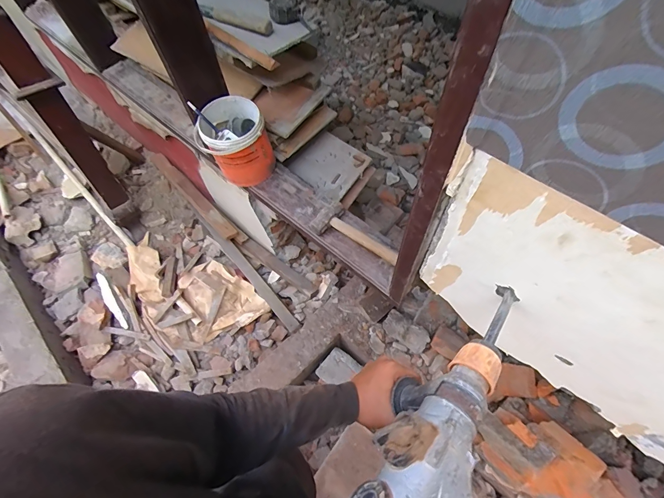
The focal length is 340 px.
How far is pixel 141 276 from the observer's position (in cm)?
155.4

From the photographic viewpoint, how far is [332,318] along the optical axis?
4.302 ft

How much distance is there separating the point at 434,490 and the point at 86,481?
286 mm

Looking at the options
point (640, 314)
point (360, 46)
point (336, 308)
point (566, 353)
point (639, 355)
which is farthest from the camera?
point (360, 46)

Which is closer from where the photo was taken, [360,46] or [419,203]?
[419,203]

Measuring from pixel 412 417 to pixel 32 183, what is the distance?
95.61 inches

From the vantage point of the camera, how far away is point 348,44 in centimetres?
240.4

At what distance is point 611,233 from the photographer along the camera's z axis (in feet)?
1.118

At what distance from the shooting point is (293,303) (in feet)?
4.518

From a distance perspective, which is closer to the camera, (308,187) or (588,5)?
(588,5)

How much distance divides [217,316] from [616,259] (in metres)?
1.376

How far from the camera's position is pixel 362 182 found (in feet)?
3.983

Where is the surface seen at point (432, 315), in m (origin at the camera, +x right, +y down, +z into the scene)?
(0.373, 0.249, 1.262)

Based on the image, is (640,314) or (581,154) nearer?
(581,154)

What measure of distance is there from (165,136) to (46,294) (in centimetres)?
95.0

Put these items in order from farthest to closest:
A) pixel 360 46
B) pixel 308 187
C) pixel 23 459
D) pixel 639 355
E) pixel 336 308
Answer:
pixel 360 46
pixel 336 308
pixel 308 187
pixel 639 355
pixel 23 459

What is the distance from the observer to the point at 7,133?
208.3 centimetres

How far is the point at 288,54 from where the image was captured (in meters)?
0.977

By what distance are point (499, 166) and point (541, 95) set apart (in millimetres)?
89

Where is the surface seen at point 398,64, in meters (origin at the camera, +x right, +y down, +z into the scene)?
(0.434, -1.205, 2.218)

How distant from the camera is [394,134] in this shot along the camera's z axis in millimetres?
1858

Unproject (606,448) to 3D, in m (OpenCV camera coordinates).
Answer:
(0.784, 0.572, 0.973)

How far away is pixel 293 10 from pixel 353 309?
99.1cm
